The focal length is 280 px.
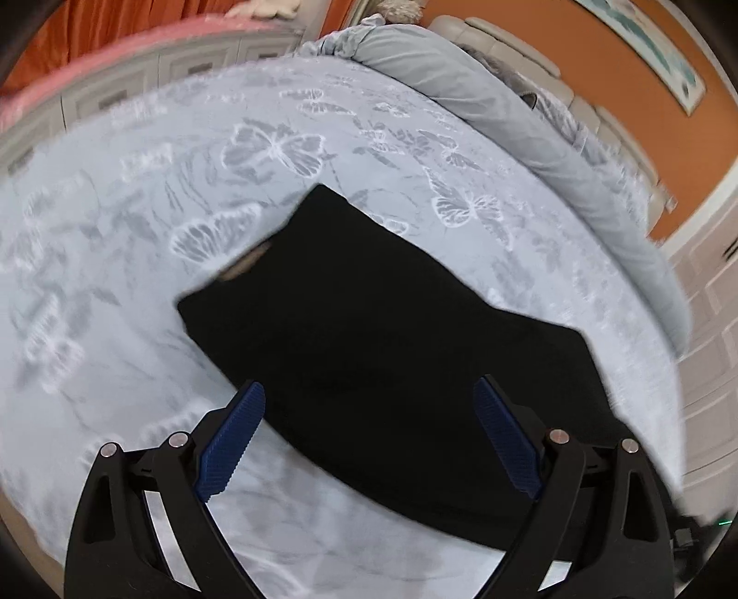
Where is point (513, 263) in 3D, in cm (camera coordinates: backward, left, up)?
(-34.1, -19.4, 4.8)

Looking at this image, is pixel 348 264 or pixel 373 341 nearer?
pixel 373 341

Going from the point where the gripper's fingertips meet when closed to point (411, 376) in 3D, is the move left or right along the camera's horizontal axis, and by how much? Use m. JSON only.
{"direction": "right", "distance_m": 0.030}

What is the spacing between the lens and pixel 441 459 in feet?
0.552

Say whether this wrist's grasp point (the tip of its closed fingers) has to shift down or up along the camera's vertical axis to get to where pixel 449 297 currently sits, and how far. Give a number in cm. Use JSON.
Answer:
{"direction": "up", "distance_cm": 3.7}

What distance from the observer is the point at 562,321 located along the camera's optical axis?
322 mm

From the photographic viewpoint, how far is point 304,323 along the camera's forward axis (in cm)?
18.1

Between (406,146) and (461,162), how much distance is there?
0.122 meters

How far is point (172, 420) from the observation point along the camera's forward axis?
13.1 centimetres

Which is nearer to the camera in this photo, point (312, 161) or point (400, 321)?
point (400, 321)

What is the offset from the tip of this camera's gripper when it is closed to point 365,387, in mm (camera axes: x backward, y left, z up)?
(-46, 1, -21)

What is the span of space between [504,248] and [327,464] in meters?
0.337

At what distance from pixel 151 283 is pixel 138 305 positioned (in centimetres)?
2.0

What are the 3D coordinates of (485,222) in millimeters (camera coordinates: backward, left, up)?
(-365, -165, 108)

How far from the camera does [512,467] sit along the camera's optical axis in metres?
0.073

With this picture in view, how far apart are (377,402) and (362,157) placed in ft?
0.992

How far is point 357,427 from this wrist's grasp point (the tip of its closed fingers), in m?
0.055

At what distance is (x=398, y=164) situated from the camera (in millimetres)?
360

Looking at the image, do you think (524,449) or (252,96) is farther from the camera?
(252,96)

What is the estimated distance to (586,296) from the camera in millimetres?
398

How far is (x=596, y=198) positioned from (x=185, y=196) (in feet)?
3.139

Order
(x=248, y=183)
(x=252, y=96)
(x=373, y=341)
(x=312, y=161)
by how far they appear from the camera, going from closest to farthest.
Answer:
1. (x=373, y=341)
2. (x=248, y=183)
3. (x=312, y=161)
4. (x=252, y=96)

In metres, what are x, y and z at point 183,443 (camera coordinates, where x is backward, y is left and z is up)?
(-0.064, 0.055, -0.043)

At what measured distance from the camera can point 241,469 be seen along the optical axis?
0.440 ft

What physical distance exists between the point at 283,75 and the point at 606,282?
0.857 meters

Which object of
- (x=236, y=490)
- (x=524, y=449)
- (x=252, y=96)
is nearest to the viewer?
(x=524, y=449)

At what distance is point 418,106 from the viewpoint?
0.582 m
